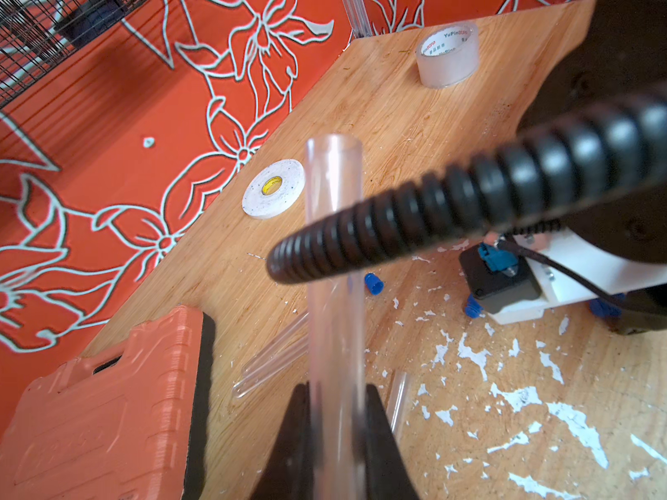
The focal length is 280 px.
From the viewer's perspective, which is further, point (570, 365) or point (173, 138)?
point (173, 138)

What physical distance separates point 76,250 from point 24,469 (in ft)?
0.934

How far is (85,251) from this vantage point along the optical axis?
18.99 inches

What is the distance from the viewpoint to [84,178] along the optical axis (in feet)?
1.489

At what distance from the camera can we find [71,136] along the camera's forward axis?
0.429 m

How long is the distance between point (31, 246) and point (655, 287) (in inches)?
26.55

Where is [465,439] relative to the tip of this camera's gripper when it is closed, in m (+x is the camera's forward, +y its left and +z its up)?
(0.110, -0.094, -0.083)

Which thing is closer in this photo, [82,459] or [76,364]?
[82,459]

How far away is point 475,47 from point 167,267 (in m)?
0.609

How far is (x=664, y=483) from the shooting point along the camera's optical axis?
157mm

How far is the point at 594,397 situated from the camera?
0.613 ft

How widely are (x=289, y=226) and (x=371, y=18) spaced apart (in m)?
0.640

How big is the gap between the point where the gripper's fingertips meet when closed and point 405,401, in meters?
0.167

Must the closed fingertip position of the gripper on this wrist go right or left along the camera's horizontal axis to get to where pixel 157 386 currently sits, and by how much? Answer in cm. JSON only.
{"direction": "left", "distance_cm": 18.0}

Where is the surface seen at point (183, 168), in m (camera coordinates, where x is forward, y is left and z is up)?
(0.549, 0.290, 0.149)

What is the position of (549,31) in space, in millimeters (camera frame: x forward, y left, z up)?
(396, -322, 305)

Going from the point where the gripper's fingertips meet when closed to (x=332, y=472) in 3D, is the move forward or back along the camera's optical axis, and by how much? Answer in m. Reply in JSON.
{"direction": "back", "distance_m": 0.029}

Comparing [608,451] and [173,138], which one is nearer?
[608,451]

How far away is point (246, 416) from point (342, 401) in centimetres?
27.1

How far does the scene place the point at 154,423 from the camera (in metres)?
0.269

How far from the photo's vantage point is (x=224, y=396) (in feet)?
1.048

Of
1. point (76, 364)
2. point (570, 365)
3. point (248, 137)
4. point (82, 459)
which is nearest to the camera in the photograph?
point (570, 365)

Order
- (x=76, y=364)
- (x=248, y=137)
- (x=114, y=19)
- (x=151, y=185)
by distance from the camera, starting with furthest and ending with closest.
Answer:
(x=248, y=137), (x=151, y=185), (x=76, y=364), (x=114, y=19)

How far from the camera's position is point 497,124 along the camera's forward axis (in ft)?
1.137

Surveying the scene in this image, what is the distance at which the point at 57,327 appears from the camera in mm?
487

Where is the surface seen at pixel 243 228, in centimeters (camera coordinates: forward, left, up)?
(47.5, 14.9, 3.5)

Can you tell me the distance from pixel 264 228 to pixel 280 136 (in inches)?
9.63
